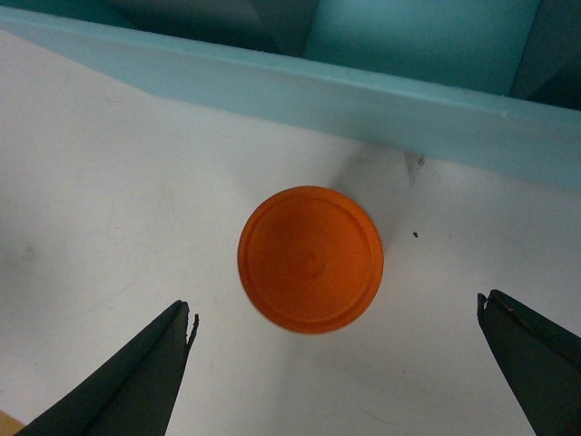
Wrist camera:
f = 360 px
The camera depth at point (41, 99) is twenty-three centimetres.
The actual distance between point (79, 262) and point (423, 322) is close to twenty centimetres.
Along the camera's viewing axis, point (511, 143) is ten centimetres out.
From point (41, 99) to point (205, 281) it is sixteen centimetres.
distance from point (397, 61) to point (518, 76) is roughly five centimetres
